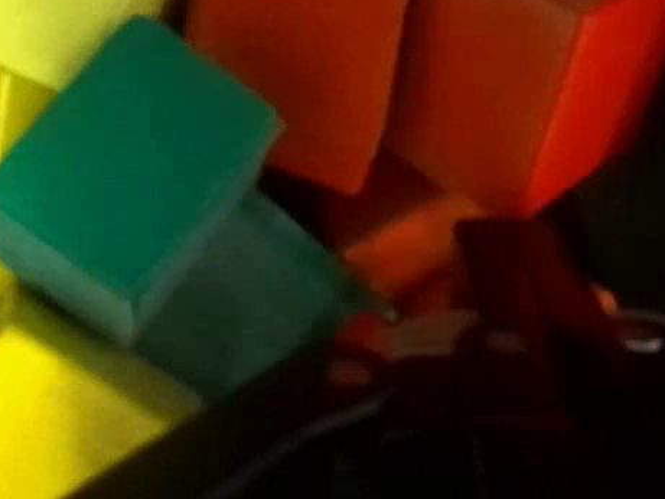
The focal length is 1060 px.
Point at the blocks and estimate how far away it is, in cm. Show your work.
Pixel: (307, 26)
Endpoints: (185, 1), (400, 44)
Size in pixels = sqrt((400 - 185)**2 + (44 - 1)**2) = 219 px
True size ~ 3.3 cm
Depth = focal length * true size / size in pixels = 1060 * 3.3 / 219 = 16.0 cm
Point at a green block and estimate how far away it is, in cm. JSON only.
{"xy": [126, 157], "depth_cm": 14.2}
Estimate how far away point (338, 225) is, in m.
0.171
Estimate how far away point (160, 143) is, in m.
0.143
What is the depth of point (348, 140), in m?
0.161
